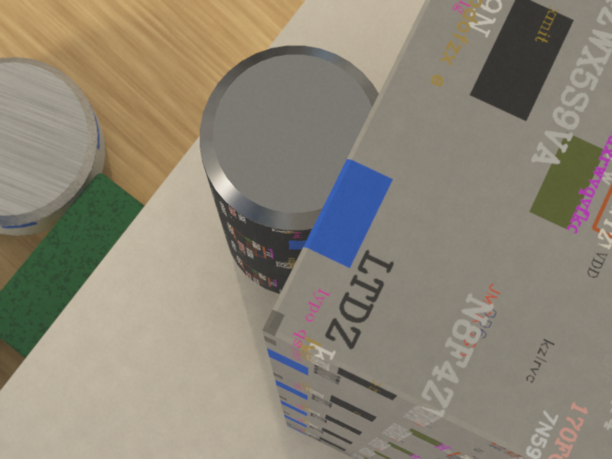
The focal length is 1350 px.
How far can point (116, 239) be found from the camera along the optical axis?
25.76 inches

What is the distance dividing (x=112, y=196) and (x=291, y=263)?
253 mm

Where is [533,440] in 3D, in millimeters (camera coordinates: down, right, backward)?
(31, 33, -199)

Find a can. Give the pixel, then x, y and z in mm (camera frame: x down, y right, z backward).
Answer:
[279,151], at (-21, -7, -370)

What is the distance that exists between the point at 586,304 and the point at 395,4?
33.2cm

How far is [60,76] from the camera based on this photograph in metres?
0.67

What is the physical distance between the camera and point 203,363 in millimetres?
493

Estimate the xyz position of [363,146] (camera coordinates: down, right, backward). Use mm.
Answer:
(-13, 9, -207)

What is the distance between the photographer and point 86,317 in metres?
0.50

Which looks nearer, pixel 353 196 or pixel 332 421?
pixel 353 196

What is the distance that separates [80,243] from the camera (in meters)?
0.65

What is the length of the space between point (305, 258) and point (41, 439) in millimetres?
308

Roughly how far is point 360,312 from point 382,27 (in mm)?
329

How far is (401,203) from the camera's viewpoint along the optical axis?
20.6cm

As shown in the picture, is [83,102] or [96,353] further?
[83,102]

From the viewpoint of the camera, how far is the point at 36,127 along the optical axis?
2.162ft

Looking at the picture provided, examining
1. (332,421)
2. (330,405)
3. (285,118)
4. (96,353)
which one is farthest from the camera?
(96,353)

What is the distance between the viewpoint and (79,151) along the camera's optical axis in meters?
0.66
